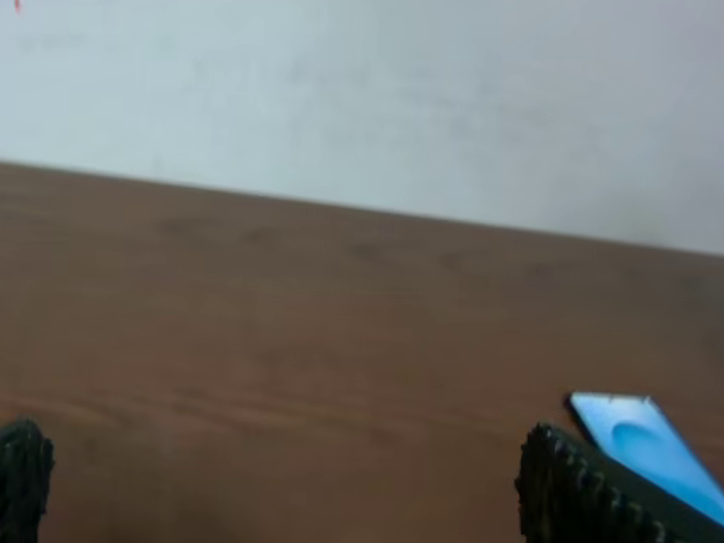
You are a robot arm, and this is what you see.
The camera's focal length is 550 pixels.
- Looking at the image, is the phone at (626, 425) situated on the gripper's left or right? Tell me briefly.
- Measured against the claw, the phone at (626, 425) lies right.
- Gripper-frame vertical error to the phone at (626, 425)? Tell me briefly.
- It's 0.215m down.
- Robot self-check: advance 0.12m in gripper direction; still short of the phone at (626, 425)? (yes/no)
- yes
